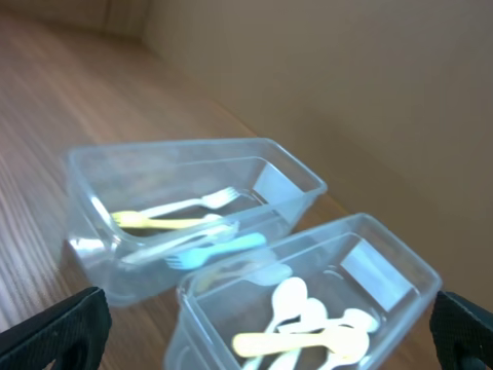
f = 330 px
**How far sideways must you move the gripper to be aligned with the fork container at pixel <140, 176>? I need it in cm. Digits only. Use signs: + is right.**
-15.4

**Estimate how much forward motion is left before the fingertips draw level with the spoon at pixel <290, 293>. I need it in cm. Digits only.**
22.8

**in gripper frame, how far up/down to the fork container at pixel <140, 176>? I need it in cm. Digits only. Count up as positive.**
-8.2

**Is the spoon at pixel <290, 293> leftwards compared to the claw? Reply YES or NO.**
NO

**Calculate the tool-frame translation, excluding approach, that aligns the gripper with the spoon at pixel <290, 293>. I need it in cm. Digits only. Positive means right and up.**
2.2, -20.5

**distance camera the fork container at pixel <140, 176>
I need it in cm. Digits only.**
39.0

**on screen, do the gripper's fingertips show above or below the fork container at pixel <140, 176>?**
below

